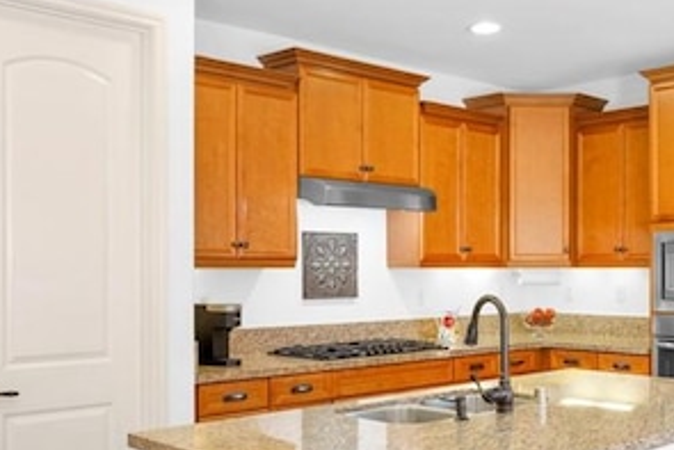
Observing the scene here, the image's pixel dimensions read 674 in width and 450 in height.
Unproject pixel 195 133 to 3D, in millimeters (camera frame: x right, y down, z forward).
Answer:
(-653, -427, 4364)

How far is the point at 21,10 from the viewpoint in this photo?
3.67 metres

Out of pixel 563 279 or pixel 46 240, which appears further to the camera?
pixel 563 279

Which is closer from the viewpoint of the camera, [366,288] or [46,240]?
[46,240]

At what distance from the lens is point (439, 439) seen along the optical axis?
226 centimetres

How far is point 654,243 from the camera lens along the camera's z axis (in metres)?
4.94

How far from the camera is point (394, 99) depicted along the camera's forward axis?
5180mm

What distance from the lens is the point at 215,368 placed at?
4.25 meters

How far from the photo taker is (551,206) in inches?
227

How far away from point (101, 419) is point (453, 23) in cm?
262

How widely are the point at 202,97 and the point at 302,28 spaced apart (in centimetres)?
82

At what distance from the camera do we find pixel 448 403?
2.86 meters

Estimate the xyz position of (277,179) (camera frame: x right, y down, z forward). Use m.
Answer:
(-0.29, -0.23, 4.68)

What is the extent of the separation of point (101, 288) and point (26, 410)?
0.55 m

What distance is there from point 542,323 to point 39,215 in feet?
11.8

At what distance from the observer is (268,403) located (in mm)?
4227

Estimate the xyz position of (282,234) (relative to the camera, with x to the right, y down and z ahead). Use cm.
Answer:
(-27, 5, 468)

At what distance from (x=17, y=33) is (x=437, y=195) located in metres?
2.67

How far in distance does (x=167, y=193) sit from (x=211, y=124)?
26.2 inches

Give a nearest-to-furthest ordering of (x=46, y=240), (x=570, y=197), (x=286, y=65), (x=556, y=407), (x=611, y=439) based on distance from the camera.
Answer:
(x=611, y=439), (x=556, y=407), (x=46, y=240), (x=286, y=65), (x=570, y=197)

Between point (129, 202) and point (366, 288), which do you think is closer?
point (129, 202)

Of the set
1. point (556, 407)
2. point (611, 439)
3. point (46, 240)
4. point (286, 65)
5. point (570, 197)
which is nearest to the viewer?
point (611, 439)

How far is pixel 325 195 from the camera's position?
4.72 meters
